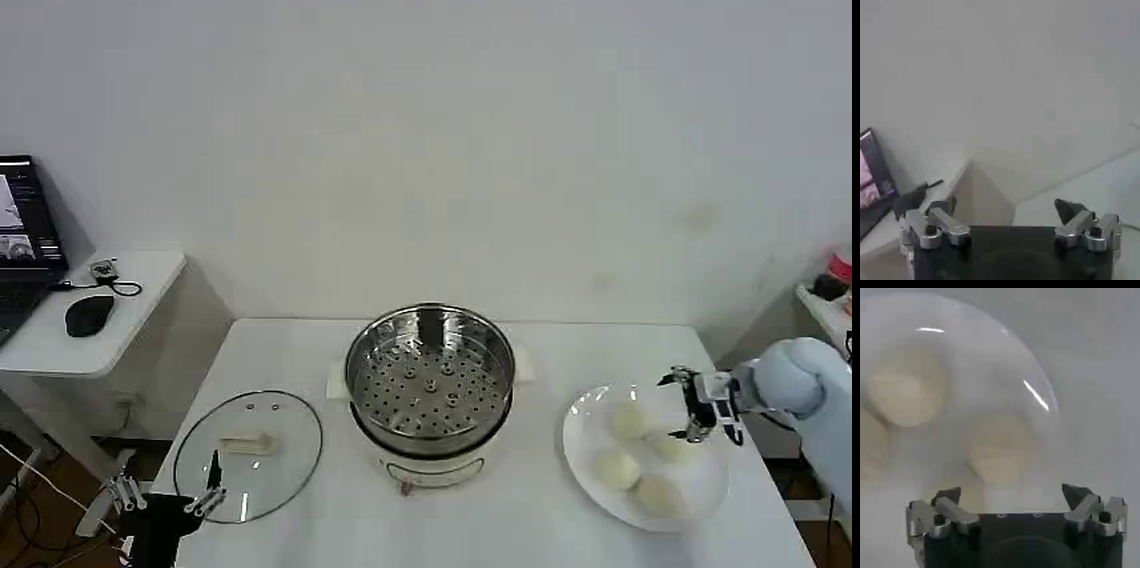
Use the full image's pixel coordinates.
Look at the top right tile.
is the camera less than 2 metres away from the point at [976, 211]
True or false?
true
Find the real distance, not the image one, between the point at [876, 250] and the point at [1050, 138]. Use a full sentence.
The point at [876, 250] and the point at [1050, 138] are 0.510 metres apart.
Please report the distance between the lens and the point at [1115, 84]. Use a full sentence.
The point at [1115, 84] appears at a camera distance of 0.654 metres.
Range to the point at [1063, 130]? Use a full sentence.
The point at [1063, 130] has a depth from the camera of 0.715 metres.
depth from camera for the point at [906, 196]
Use a full sentence.
The distance between the camera and the point at [906, 196] comes out to 0.614 metres.
What depth would a depth sensor at the camera report for the point at [1050, 138]? Use a full sentence.
The point at [1050, 138] is at a depth of 0.728 metres.
